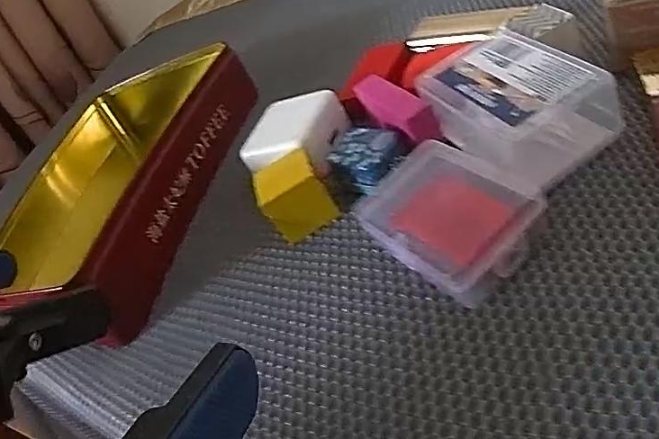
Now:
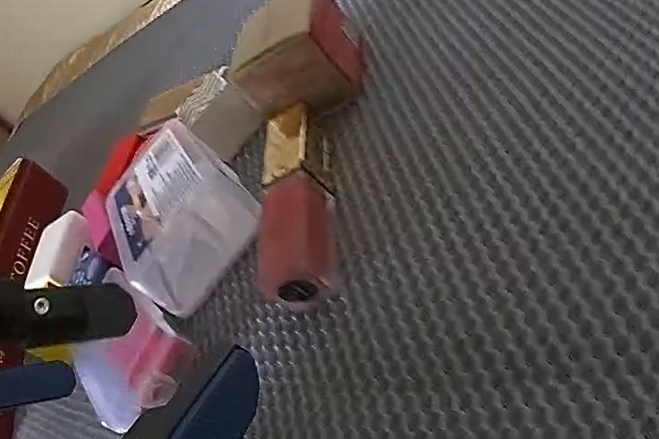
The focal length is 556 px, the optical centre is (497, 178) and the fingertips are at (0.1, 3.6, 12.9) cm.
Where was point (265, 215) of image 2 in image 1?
[654, 118]
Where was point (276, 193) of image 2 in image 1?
out of view
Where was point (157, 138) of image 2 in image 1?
[487, 42]
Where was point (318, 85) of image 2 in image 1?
out of view
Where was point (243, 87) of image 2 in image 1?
[612, 18]
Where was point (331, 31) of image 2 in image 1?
out of view
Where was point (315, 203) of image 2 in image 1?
out of view
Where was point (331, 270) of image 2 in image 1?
out of view
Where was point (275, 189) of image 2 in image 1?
out of view
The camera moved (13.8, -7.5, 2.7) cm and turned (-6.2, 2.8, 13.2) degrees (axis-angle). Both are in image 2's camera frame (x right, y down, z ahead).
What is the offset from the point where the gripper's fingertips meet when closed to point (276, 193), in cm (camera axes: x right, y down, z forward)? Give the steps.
Match in image 1: out of view, so can't triangulate
Depth by eye ≈ 21.1 cm
Right of the camera ≈ -8.9 cm
Down from the camera ≈ 0.6 cm
Offset = (right, down, depth) - fingertips = (-8.9, 0.6, 21.1) - (0.1, 3.6, 12.9) = (-9.0, -3.0, 8.2) cm
Would the fingertips close on that exact spot? no
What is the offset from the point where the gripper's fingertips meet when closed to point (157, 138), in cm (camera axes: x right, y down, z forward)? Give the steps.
Match in image 1: (487, 42)
Lens distortion: too large to triangulate
Depth by eye ≈ 24.1 cm
Right of the camera ≈ -17.1 cm
Down from the camera ≈ -2.0 cm
Offset = (right, down, depth) - fingertips = (-17.1, -2.0, 24.1) - (0.1, 3.6, 12.9) = (-17.2, -5.6, 11.2) cm
Would the fingertips close on that exact spot? no
